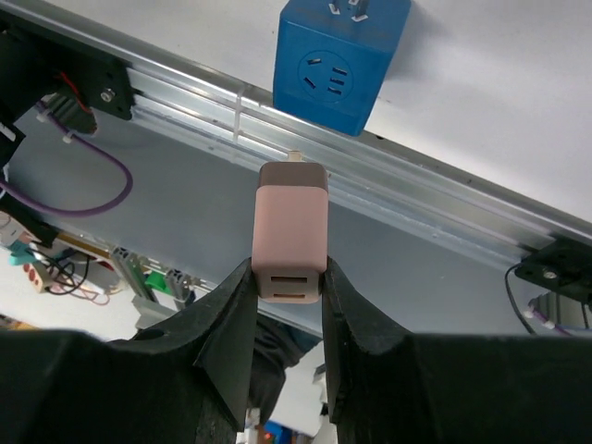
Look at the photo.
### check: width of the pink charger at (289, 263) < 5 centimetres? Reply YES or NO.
YES

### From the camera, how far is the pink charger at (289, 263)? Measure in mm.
126 millimetres

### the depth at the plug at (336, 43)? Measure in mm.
176 millimetres

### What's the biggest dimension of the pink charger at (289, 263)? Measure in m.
0.055 metres

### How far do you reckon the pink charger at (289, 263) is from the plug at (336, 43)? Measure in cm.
11.4 centimetres

